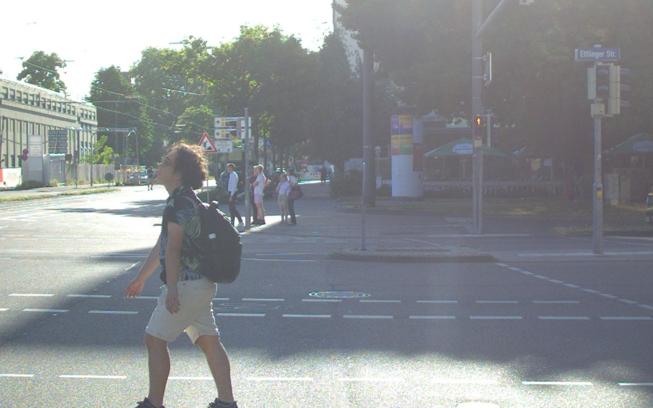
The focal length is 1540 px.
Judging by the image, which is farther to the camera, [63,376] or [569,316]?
[569,316]

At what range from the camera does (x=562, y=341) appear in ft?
47.8

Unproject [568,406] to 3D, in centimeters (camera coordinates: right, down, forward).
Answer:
(167, 139, 1060)

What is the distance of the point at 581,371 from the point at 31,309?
6907mm

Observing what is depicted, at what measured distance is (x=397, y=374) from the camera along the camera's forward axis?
12084mm

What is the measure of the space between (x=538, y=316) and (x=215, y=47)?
209 feet

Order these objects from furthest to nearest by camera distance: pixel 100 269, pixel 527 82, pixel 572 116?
1. pixel 572 116
2. pixel 527 82
3. pixel 100 269

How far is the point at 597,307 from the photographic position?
1784 centimetres

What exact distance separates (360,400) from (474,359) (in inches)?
106

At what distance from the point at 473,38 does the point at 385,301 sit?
2844cm

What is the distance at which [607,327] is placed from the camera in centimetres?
1578

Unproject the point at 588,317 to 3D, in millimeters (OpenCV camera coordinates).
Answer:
(2875, 1240, 16855)

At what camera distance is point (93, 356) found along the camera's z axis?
12946 mm

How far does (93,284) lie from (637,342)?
325 inches

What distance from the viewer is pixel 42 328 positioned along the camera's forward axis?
1503cm

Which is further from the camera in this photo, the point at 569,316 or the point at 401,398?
the point at 569,316

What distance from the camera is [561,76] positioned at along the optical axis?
1737 inches

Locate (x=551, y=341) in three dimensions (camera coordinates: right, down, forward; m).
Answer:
(2.15, 1.31, 14.64)

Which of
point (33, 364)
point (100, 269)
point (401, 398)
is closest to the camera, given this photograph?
point (401, 398)

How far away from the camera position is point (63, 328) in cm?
1510

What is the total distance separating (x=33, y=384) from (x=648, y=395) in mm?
4485

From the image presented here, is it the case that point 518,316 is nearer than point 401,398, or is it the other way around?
point 401,398

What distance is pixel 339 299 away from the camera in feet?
61.4
